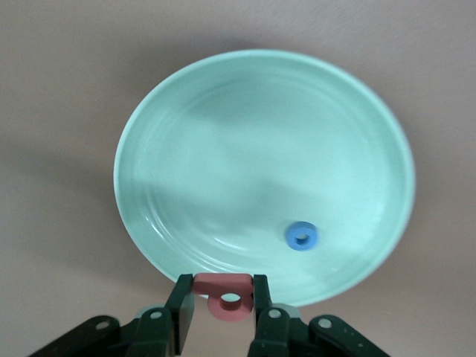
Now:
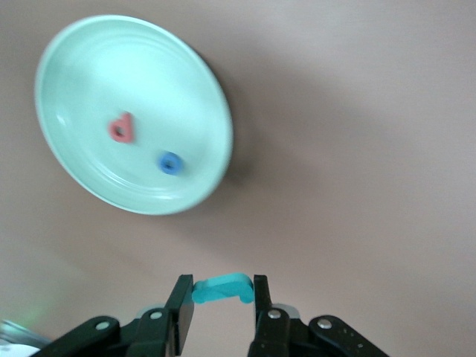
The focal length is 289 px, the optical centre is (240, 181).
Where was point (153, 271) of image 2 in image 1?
out of view
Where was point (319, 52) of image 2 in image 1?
out of view
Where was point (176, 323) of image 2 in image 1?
on the gripper
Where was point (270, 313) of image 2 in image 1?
on the gripper
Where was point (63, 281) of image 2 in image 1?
out of view
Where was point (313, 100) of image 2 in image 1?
out of view
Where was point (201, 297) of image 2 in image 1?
moved
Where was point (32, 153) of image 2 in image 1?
[108, 254]
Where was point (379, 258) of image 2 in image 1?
out of view
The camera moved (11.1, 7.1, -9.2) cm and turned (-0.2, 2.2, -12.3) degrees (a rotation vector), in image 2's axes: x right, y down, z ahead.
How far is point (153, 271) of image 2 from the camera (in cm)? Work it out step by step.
Match in image 1: out of view, so can't triangulate
Depth ~ 40.3 cm
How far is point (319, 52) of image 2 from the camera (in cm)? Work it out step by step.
Match in image 1: out of view, so can't triangulate
Depth ~ 25.6 cm
